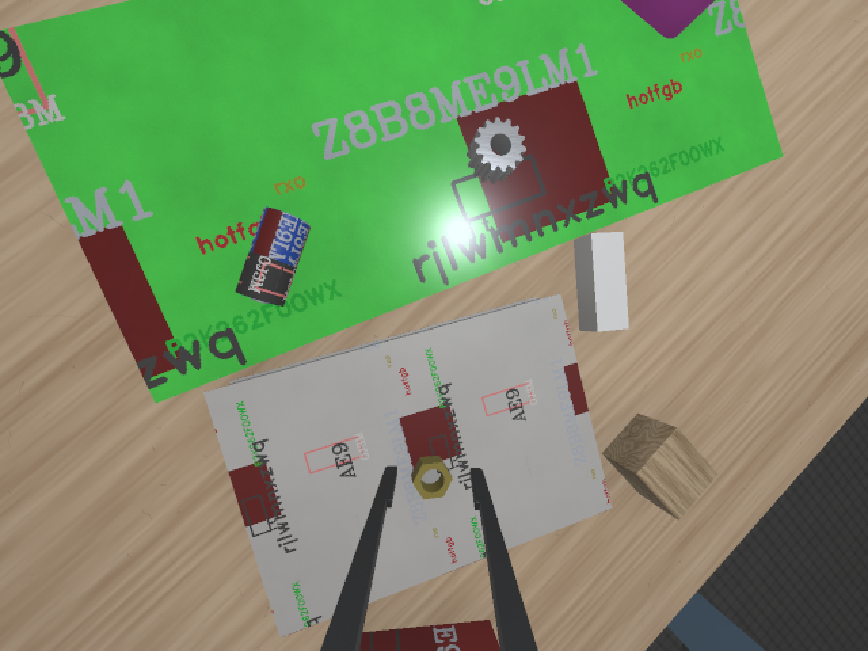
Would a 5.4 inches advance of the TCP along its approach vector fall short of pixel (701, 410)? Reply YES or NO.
NO

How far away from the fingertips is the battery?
approx. 5.4 inches

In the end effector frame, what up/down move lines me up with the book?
0.3 inches up

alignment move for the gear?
1.6 inches to the right, then 6.5 inches up

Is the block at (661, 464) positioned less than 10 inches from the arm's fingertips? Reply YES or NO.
YES

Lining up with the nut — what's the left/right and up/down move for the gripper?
0.0 inches to the left, then 1.2 inches down

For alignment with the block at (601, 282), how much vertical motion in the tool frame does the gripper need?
3.0 inches up

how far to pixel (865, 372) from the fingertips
approx. 15.3 inches

